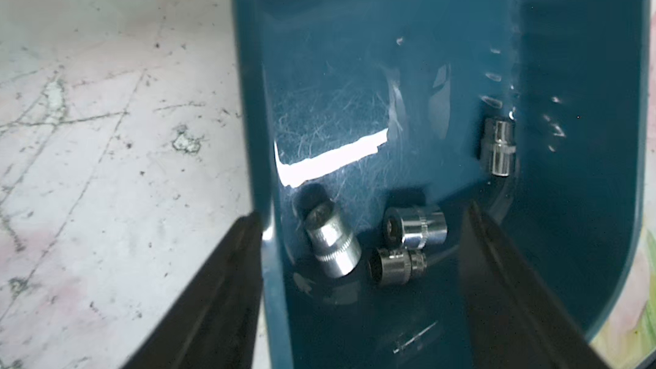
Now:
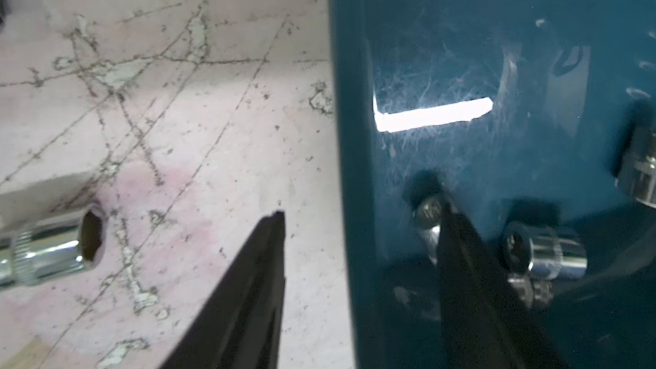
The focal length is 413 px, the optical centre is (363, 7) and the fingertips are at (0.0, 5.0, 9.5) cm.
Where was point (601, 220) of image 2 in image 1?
[463, 194]
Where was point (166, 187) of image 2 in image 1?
[27, 252]
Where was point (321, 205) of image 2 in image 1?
[192, 240]
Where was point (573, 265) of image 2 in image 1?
[436, 233]
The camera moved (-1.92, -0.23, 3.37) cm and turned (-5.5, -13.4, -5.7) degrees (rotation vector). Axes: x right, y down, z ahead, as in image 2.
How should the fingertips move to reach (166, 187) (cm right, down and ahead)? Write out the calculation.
Same point in image 1: (27, 252)
Lens distortion: small
With the camera's turn undone = (27, 252) rotated by (5.5, 13.4, 5.7) degrees = (158, 148)
Shift in y = 148 - 187 = -39 px
Pixels from centre = 148 - 7 = 141 px
Depth = (focal length · move down - pixels from centre · move ahead) / shift = (413 · (-0.23) - 141 · 3.37) / (-39) = (-94.99 - 475.17) / (-39) = -570.16 / (-39) = 14.6 cm
Right of the camera ≈ -7.0 cm
Down from the camera ≈ 6.0 cm
Offset = (right, down, depth) - fingertips = (-7.0, 6.0, 14.6) - (0.0, 5.0, 9.5) = (-7.0, 1.0, 5.1) cm
Between the fingers? no
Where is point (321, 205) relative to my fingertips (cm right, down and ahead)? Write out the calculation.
Same point in image 1: (192, 240)
Lens distortion: small
With the camera's turn undone = (192, 240) rotated by (5.5, 13.4, 5.7) degrees = (284, 165)
Shift in y = 165 - 205 = -40 px
Pixels from centre = 165 - 7 = 158 px
Depth = (focal length · move down - pixels from centre · move ahead) / shift = (413 · (-0.23) - 158 · 3.37) / (-40) = (-94.99 - 532.46) / (-40) = -627.45 / (-40) = 15.7 cm
Right of the camera ≈ -1.6 cm
Down from the camera ≈ 7.1 cm
Offset = (right, down, depth) - fingertips = (-1.6, 7.1, 15.7) - (0.0, 5.0, 9.5) = (-1.6, 2.1, 6.2) cm
Between the fingers? no
